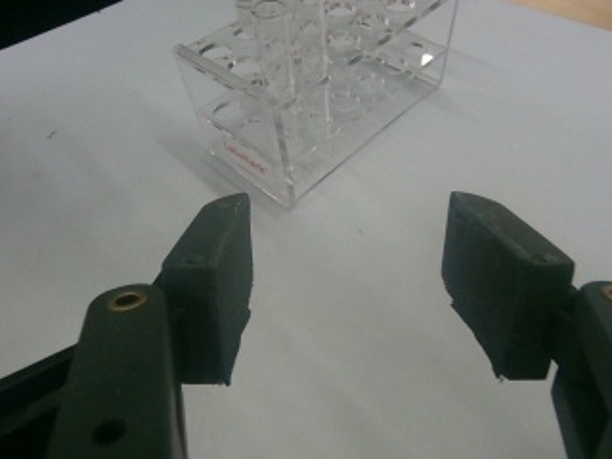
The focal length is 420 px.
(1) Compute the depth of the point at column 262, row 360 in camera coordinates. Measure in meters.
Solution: Measured from the camera, the point at column 262, row 360 is 0.189 m away.
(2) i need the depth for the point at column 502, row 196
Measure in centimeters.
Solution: Measured from the camera, the point at column 502, row 196 is 23.5 cm away.
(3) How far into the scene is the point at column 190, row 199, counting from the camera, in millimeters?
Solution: The point at column 190, row 199 has a depth from the camera of 253 mm.
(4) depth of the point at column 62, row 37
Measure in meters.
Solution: The distance from the camera to the point at column 62, row 37 is 0.386 m.
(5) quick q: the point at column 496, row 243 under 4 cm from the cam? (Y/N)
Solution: N.
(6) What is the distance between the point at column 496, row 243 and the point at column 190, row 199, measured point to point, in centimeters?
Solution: A straight line from the point at column 496, row 243 to the point at column 190, row 199 would be 20.3 cm long.
